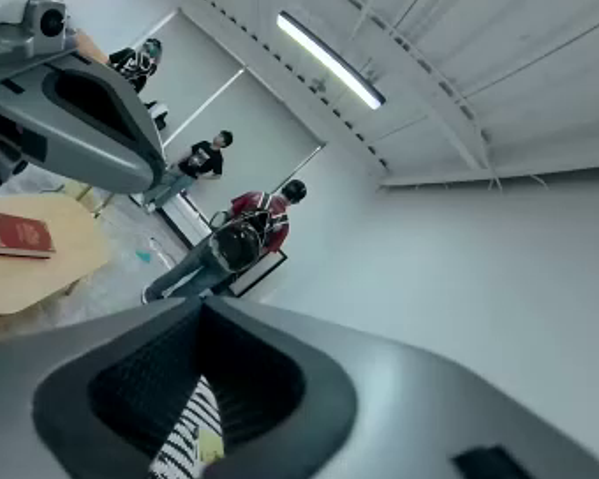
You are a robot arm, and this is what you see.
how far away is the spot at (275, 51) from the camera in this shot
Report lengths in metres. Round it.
3.17 m
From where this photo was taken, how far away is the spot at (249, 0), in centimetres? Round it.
238 cm
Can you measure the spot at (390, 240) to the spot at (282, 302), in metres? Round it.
1.61 m
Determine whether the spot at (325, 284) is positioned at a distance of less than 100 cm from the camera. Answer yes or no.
No
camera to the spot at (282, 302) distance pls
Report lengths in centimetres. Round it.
363 cm
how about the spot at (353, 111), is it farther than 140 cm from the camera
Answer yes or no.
Yes
